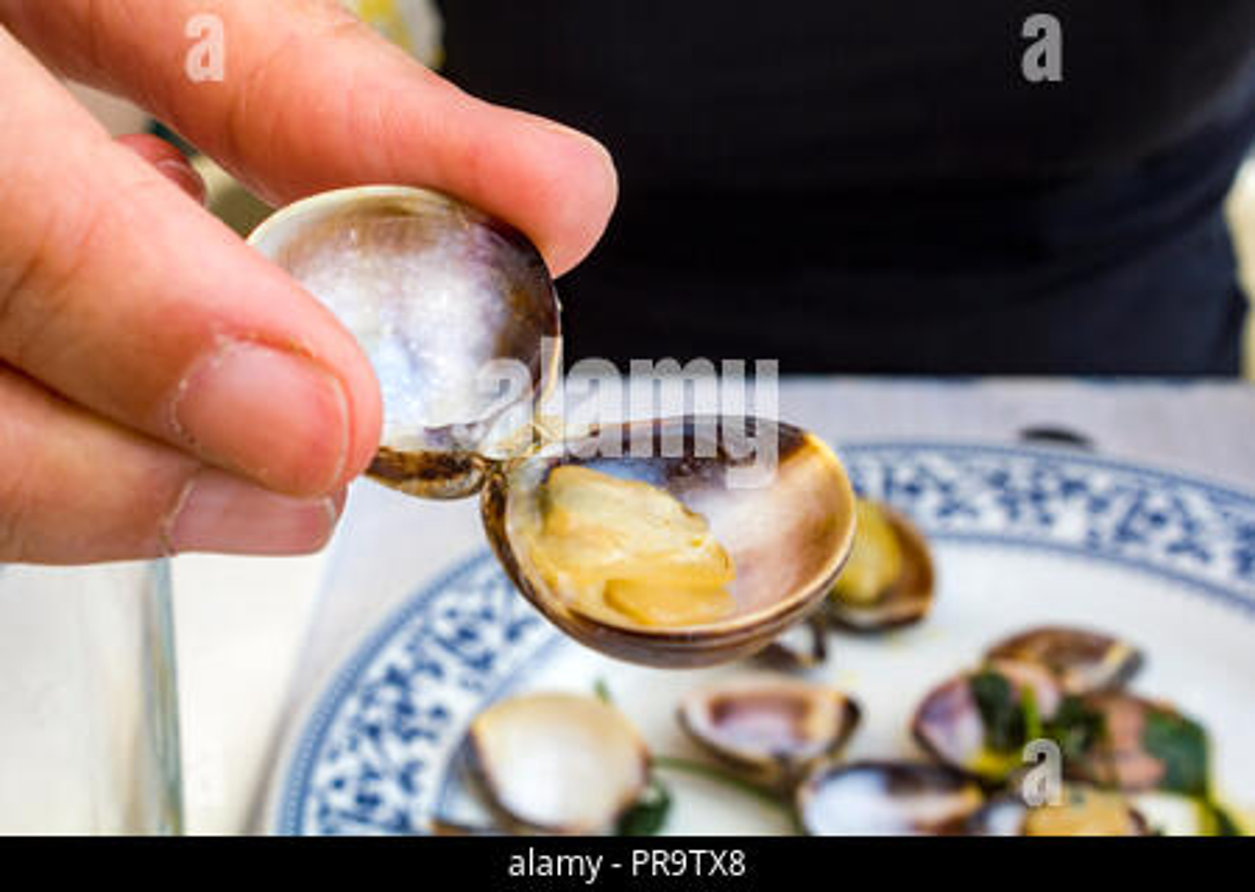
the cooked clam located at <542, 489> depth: 17 cm
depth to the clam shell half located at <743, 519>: 17 cm
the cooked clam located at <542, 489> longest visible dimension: 5 cm
